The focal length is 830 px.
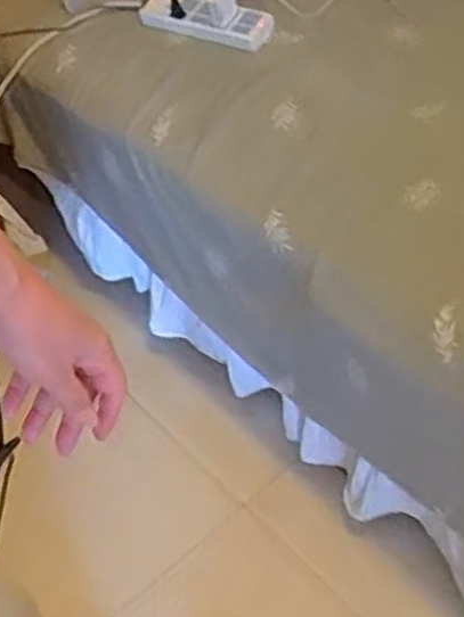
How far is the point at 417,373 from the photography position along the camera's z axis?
972 mm

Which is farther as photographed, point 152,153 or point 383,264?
point 152,153

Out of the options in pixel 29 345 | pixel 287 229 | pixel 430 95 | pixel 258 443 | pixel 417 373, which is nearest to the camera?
pixel 29 345

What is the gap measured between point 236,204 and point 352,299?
24.4 centimetres

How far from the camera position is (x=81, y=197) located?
4.940 ft

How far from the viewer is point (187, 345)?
146.0cm

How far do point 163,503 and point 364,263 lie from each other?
0.57 m

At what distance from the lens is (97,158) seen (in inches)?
52.24

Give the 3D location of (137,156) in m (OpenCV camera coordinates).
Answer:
(-0.146, -0.237, 1.280)

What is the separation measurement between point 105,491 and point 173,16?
80.4cm

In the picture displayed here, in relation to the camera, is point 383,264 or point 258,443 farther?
point 258,443

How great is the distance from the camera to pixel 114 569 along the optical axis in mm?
1347

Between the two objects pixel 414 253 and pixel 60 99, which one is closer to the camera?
pixel 414 253

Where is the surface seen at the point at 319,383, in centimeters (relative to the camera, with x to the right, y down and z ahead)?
(11.7, 9.7, 110.2)

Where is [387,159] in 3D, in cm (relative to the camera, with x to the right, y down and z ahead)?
(21.2, -20.4, 111.3)

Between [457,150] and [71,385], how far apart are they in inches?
31.25

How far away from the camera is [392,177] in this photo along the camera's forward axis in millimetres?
1114

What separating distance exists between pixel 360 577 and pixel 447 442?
1.209ft

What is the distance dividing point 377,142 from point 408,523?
55.0 cm

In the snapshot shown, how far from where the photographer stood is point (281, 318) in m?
1.10

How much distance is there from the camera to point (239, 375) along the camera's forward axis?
137.6 centimetres

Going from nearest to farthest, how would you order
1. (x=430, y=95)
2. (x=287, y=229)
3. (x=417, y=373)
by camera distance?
(x=417, y=373), (x=287, y=229), (x=430, y=95)

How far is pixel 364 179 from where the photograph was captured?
111.0 centimetres
